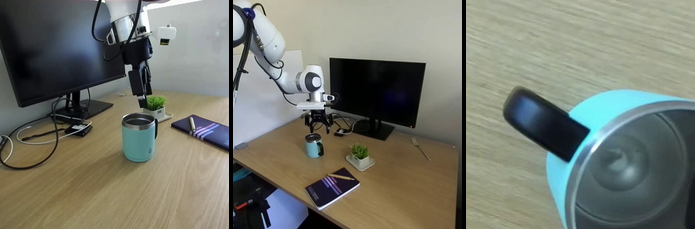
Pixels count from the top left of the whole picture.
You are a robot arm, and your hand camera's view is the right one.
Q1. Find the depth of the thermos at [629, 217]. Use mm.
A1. 307 millimeters

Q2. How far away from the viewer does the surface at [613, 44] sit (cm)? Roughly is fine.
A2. 31 centimeters

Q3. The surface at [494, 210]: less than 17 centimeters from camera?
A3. no

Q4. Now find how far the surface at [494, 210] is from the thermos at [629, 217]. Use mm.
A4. 86 millimeters

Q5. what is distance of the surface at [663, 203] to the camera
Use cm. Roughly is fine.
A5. 31 centimeters

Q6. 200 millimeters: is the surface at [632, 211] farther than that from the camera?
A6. yes

